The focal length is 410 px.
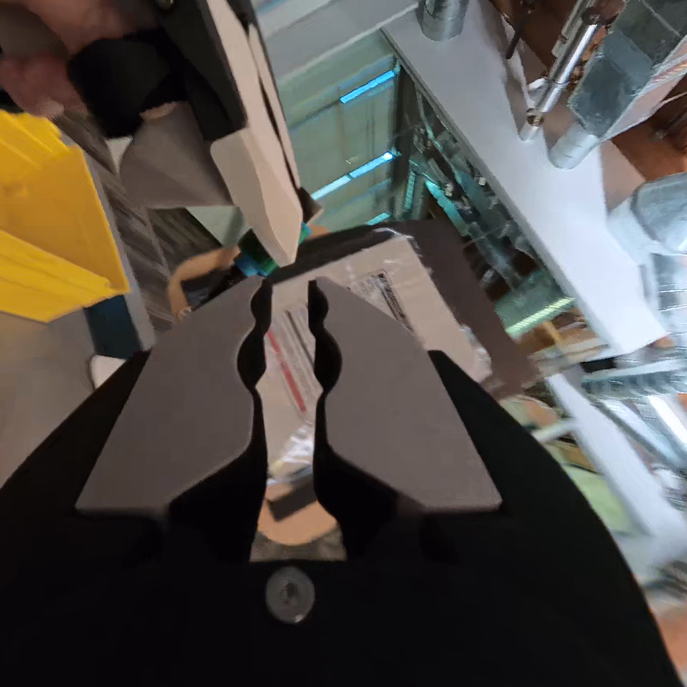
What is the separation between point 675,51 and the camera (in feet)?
5.899

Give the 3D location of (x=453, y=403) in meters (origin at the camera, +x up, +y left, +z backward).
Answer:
(-0.011, -0.021, -0.087)

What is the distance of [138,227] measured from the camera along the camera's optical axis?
9.584ft

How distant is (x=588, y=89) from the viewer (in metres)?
2.244

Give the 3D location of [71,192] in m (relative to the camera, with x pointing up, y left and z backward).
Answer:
(0.184, 0.328, -0.446)

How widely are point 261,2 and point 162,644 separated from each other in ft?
12.591

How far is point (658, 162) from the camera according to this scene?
2848mm

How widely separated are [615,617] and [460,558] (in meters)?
0.018

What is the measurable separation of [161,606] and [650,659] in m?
0.057

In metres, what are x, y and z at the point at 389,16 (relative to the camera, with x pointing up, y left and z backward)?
(2.502, -0.336, -2.974)

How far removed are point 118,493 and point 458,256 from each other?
2.154ft

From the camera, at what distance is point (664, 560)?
3743 millimetres

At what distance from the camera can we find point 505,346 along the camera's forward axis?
63.1 cm

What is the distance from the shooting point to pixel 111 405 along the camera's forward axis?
3.08 inches

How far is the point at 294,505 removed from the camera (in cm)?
44.2

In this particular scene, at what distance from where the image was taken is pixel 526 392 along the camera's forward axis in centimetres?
458.2

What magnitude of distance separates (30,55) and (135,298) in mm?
596
